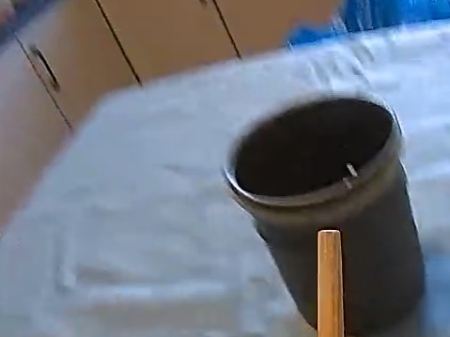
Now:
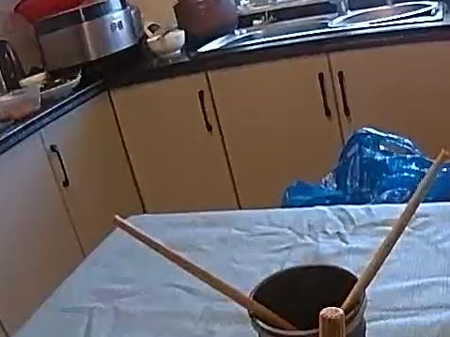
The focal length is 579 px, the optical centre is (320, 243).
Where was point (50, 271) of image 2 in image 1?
hidden
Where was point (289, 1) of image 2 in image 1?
out of view
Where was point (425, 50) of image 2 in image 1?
out of view
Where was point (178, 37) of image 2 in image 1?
out of view
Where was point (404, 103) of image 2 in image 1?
out of view
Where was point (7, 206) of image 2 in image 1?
out of view
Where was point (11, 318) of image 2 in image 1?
hidden
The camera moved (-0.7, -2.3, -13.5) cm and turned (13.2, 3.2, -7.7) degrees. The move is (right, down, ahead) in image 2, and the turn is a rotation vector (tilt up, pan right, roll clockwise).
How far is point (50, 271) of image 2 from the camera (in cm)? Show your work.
Match in image 1: hidden, so can't triangulate
Depth by eye ≈ 144.1 cm
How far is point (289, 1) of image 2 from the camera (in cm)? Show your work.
Match in image 1: out of view, so can't triangulate
Depth by eye ≈ 200.6 cm
